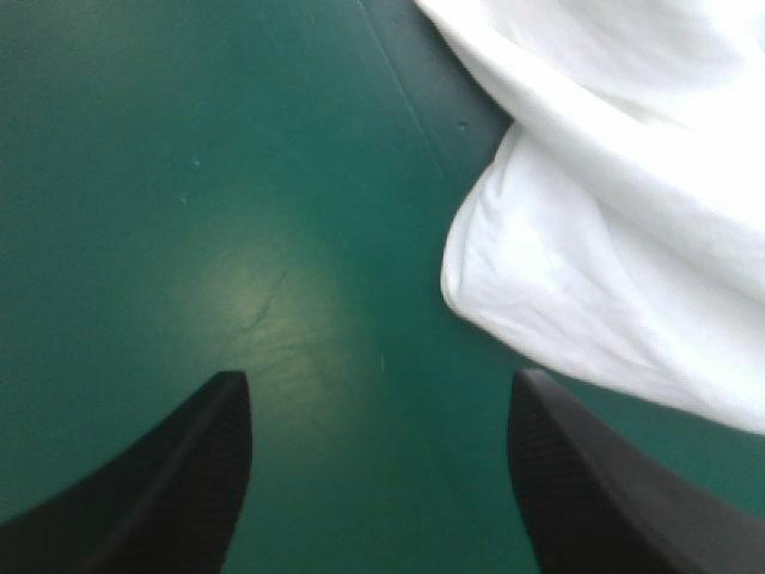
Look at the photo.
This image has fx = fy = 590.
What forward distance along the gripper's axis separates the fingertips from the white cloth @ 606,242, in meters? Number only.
0.057
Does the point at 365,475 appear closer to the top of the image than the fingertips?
Nope
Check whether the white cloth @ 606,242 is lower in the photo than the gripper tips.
Nope
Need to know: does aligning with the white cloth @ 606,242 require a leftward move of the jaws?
Nope
